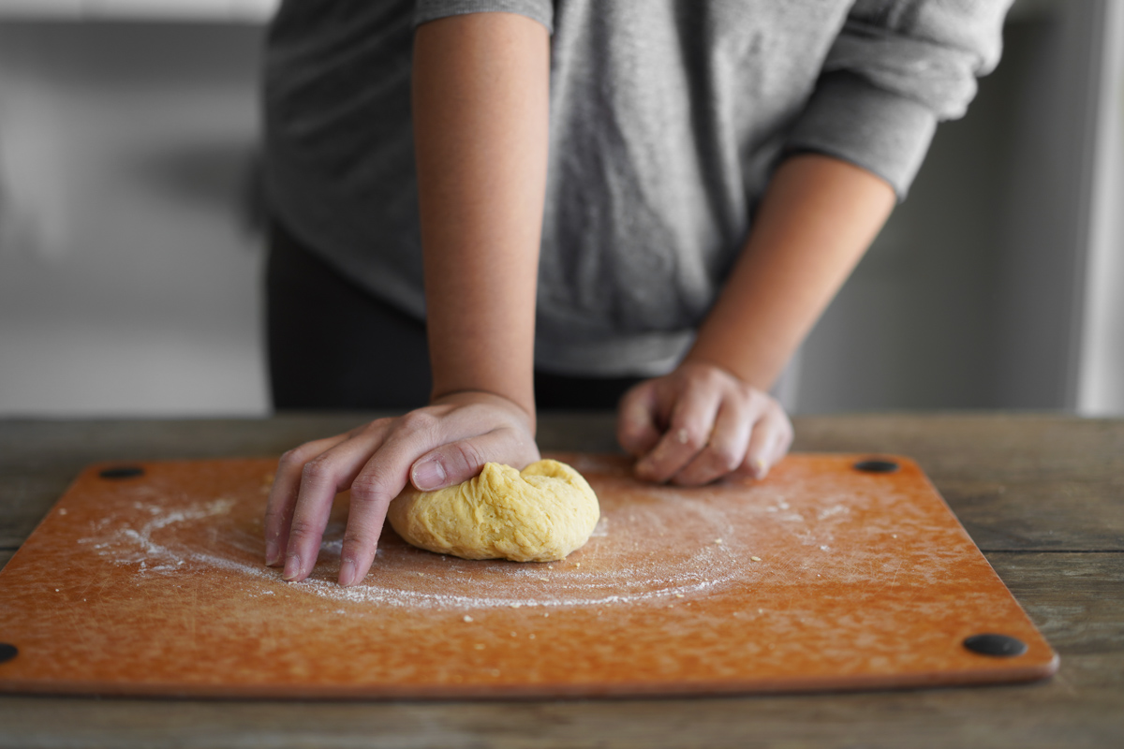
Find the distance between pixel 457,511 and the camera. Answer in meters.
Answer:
0.700
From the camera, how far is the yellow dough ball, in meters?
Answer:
0.699
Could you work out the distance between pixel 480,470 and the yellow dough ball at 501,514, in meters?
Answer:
0.040
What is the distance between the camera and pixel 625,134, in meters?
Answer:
0.936
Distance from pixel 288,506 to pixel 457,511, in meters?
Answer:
0.093
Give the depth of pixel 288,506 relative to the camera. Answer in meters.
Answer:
0.699
